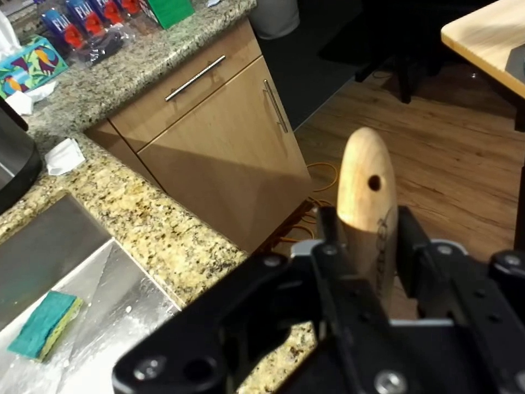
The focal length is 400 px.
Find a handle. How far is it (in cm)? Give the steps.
Position in the image: (184, 86)
Edge pixels: (165, 100), (225, 56)
Size in the image = sqrt((225 - 165)^2 + (100 - 56)^2) = 74 px
Actual size ≈ 19.7 cm
Depth = focal length * actual size / size in the image = 400 * 19.7 / 74 = 106.5 cm
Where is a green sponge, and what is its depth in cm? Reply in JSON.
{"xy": [54, 312], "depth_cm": 69.6}
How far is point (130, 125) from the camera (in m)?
0.965
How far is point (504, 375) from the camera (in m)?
0.071
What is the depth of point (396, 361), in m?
0.074
